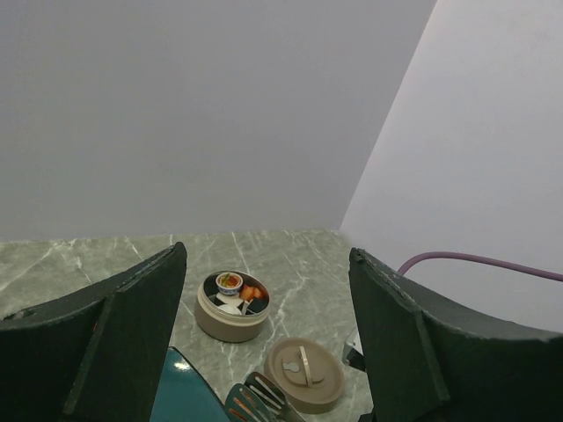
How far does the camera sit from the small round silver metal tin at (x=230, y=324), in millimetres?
about 488 millimetres

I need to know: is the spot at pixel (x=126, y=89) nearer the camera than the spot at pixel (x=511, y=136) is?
yes

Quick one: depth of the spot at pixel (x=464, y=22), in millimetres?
about 760 millimetres

